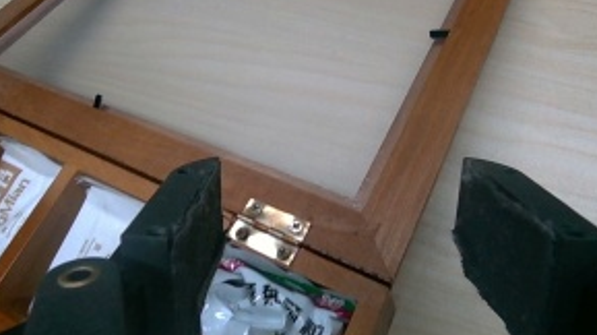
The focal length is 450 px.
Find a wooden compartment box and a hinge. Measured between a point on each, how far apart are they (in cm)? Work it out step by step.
Wooden compartment box: at (106, 34), depth ~ 28.3 cm
Hinge: at (269, 230), depth ~ 14.5 cm
Gap across the image ~ 15.2 cm
Depth gap = 28.3 - 14.5 = 13.8 cm
Straight-line distance = sqrt(gap across the image**2 + depth gap**2) = sqrt(15.2**2 + 13.8**2) = 20.5 cm
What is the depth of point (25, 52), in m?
0.293
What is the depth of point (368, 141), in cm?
20.9
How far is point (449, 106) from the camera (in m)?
0.166
